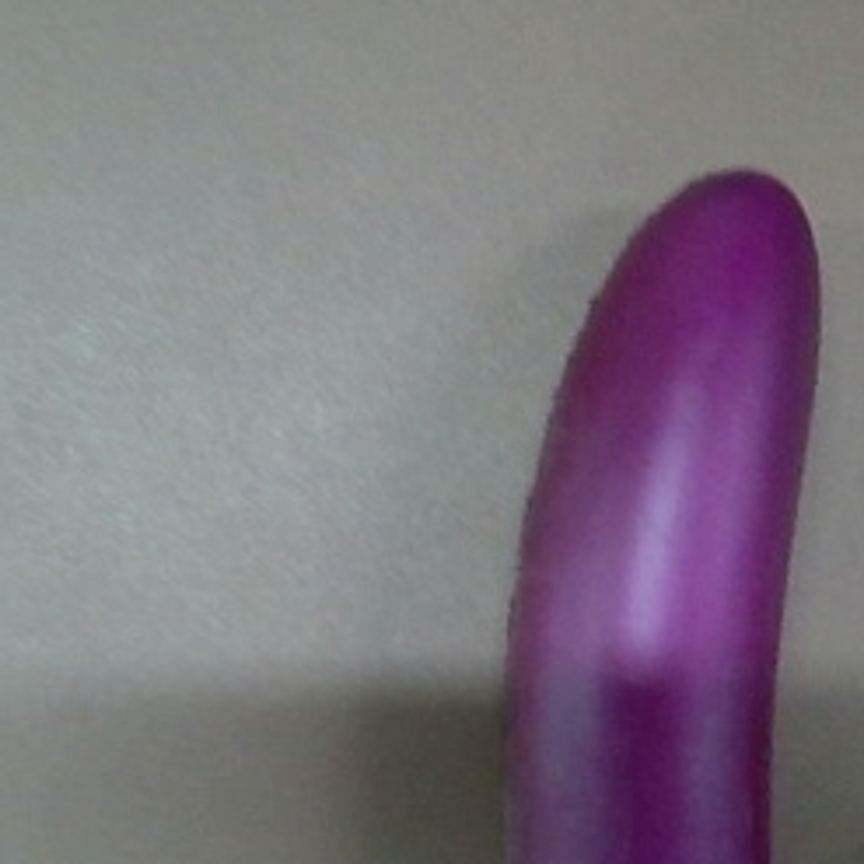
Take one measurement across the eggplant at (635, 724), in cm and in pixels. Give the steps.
True span ≈ 3.6 cm
Opposite edges: (509, 720), (771, 730)
Span in the image = √((771 - 509)² + (730 - 720)²) = 262 px
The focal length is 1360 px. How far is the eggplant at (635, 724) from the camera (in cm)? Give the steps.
Depth = focal length × true span / span in the image = 1360 × 3.6 / 262 = 18.7 cm
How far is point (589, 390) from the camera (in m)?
0.19
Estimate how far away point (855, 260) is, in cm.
23.5
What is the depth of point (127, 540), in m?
0.21
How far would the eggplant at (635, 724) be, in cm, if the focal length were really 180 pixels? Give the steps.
Depth = focal length × true span / span in the image = 180 × 3.6 / 262 = 2.5 cm
